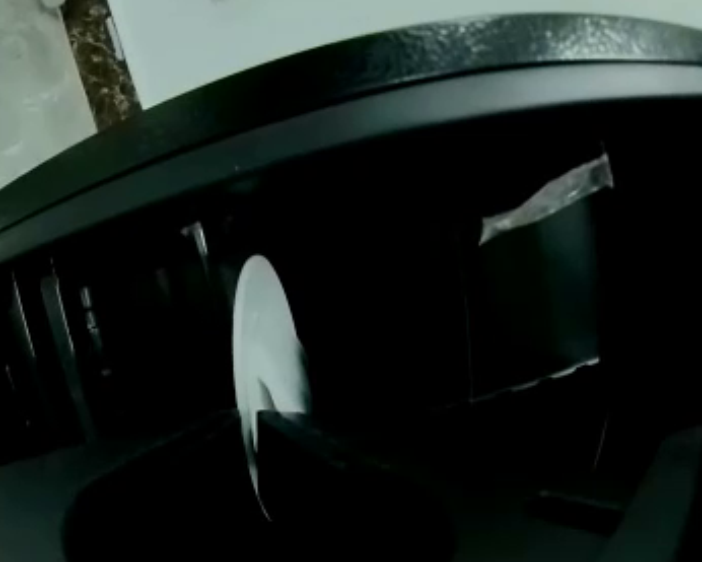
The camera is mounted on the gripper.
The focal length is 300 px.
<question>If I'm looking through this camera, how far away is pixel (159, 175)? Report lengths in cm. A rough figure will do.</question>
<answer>I'd say 8 centimetres.</answer>
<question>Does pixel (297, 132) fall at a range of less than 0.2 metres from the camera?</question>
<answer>yes</answer>
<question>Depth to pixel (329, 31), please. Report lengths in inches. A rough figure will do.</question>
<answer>14 inches from the camera.</answer>
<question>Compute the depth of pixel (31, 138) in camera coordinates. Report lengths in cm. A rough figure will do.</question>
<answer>21 centimetres or so.</answer>
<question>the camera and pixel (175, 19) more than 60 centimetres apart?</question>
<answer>no</answer>
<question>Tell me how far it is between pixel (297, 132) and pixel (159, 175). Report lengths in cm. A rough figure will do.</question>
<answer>About 4 centimetres, straight-line.</answer>
